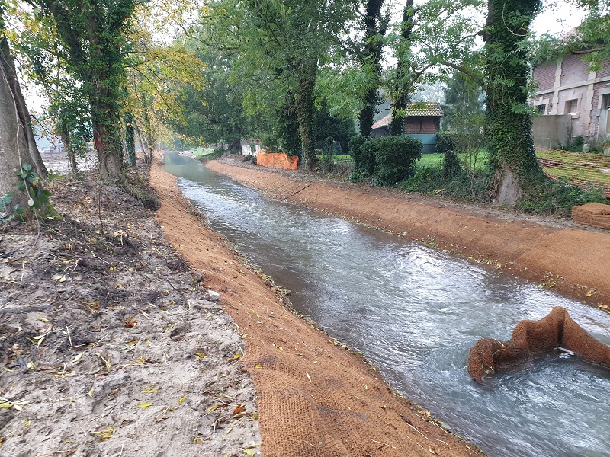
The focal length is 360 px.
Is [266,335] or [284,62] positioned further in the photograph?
[284,62]

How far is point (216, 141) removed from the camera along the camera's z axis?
142 feet

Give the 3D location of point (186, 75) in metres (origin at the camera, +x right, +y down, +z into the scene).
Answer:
(-4.87, -6.30, 14.76)

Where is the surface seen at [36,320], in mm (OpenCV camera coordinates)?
(-2640, 905, 3543)

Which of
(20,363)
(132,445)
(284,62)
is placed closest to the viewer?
(132,445)

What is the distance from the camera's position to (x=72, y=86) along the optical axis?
381 inches

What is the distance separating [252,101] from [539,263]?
19736 mm

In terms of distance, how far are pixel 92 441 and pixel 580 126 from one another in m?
27.4

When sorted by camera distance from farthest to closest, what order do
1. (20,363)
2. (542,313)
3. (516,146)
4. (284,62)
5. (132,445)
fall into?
(284,62) → (516,146) → (542,313) → (20,363) → (132,445)

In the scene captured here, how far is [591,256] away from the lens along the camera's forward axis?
26.4 ft

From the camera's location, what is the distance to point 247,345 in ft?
12.9

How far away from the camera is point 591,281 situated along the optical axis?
300 inches

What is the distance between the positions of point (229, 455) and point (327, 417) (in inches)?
39.6

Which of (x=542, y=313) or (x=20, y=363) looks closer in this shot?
(x=20, y=363)

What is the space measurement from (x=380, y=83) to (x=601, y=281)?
33.8 ft

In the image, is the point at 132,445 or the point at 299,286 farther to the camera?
the point at 299,286

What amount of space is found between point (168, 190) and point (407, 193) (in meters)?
13.8

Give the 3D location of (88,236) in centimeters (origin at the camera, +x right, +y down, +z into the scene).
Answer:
(-345, 13, 571)

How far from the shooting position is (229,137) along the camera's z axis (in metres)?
42.2

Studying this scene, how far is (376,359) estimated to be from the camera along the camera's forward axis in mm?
5703

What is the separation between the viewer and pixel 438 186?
1471 cm

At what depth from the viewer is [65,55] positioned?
9453 millimetres

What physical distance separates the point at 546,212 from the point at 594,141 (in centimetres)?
1299
